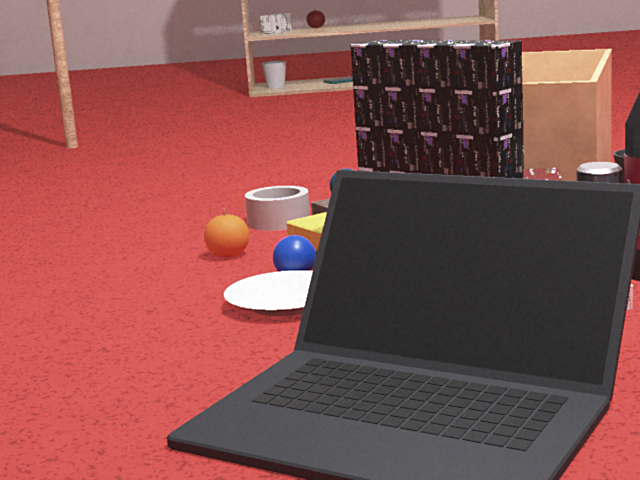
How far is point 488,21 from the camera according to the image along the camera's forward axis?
3153 mm

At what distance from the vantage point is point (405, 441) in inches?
34.50

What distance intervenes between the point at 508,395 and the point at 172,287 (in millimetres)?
565

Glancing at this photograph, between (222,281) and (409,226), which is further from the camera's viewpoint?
(222,281)

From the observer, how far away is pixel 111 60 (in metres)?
4.44

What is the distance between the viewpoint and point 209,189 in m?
1.95

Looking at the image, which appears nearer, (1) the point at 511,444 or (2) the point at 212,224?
(1) the point at 511,444

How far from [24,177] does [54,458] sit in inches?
53.72

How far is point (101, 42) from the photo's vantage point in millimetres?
4415

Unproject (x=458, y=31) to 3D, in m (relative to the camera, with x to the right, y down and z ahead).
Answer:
(0.581, -0.874, 4.447)

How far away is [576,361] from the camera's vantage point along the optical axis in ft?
3.14

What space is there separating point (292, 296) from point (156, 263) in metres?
0.28

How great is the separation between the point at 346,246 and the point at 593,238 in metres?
0.26

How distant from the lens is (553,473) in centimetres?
80.8

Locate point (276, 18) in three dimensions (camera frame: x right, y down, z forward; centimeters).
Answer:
(-13.3, -67.7, 324.3)

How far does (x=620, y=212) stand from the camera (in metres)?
0.98

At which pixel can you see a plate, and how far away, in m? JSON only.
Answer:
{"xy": [272, 293], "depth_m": 1.310}

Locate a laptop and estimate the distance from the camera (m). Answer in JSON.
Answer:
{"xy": [442, 334], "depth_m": 1.026}

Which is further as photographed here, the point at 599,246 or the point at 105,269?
the point at 105,269
